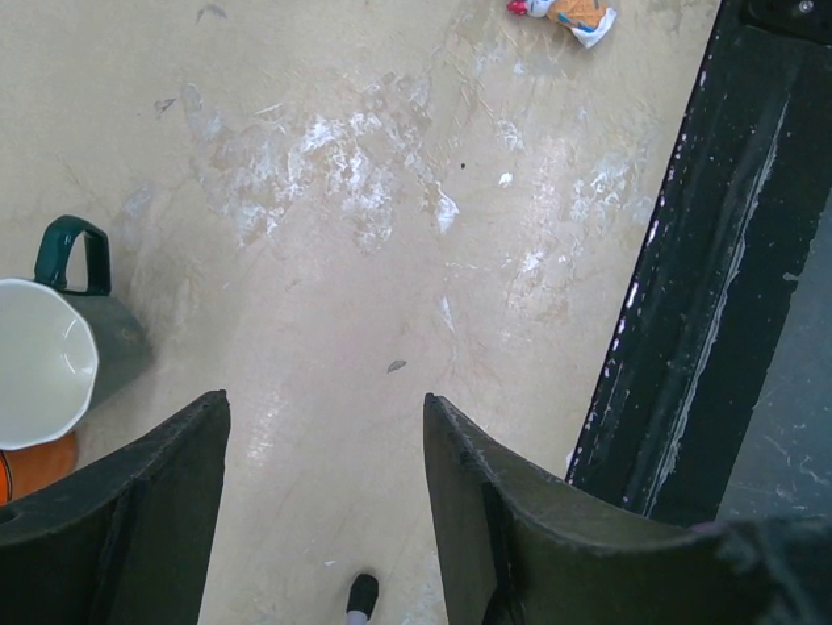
Query: To centre the mug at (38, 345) in a zoomed-in view, which direction should the image itself be dragged, right or left?
Result: right
Query: In the camera view, is neither 'the gripper is left of the mug' nor 'the mug is right of the gripper' false?
Result: no
